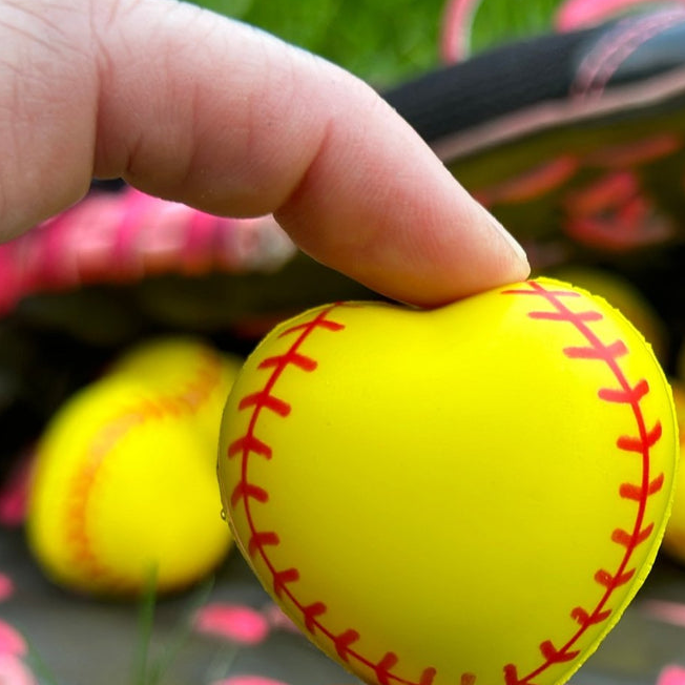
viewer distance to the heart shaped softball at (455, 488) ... 21 centimeters
